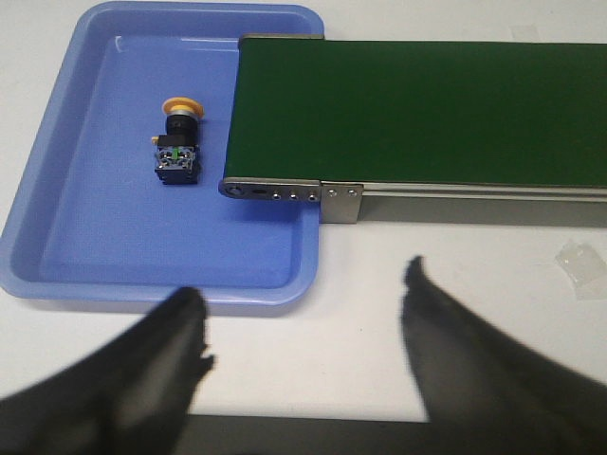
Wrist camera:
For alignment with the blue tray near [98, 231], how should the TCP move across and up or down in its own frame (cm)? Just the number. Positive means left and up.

+17.8, -9.3

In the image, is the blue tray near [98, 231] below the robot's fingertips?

no

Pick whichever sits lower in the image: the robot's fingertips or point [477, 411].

point [477, 411]

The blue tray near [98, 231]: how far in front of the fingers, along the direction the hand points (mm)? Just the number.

287

